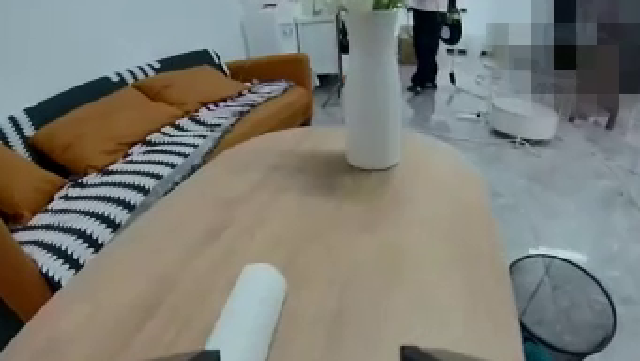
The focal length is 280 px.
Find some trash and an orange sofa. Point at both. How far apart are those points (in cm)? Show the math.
Trash: pixel (250, 326), depth ≈ 21.2 cm
Orange sofa: pixel (107, 160), depth ≈ 79.4 cm
Difference across the image ≈ 67.1 cm
Depth difference = 79.4 - 21.2 = 58.2 cm
Distance = √(difference across the image² + depth difference²) = √(67.1² + 58.2²) = 88.8 cm
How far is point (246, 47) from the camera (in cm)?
200.4
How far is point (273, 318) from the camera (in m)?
0.23
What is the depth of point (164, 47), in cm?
134.5
